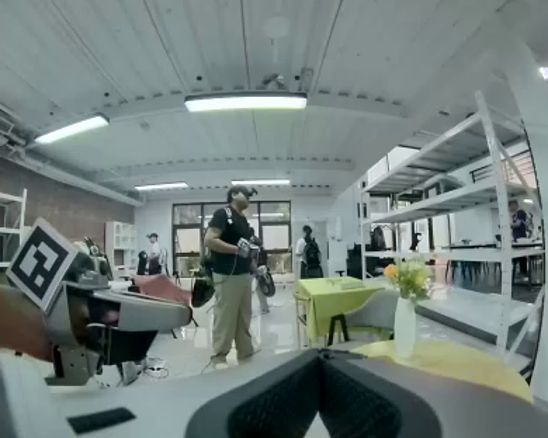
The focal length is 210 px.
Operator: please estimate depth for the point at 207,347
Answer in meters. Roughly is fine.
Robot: Estimated at 2.30 m.
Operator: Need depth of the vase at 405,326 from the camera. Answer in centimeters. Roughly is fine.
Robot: I'd estimate 55 cm.
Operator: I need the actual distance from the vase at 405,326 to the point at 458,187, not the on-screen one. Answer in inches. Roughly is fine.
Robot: Estimated: 60 in.
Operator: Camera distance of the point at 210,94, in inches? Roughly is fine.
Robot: Approximately 76 in.
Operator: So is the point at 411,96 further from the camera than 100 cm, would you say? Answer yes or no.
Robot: Yes.
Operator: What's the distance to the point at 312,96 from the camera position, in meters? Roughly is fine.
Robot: I'd estimate 2.30 m.
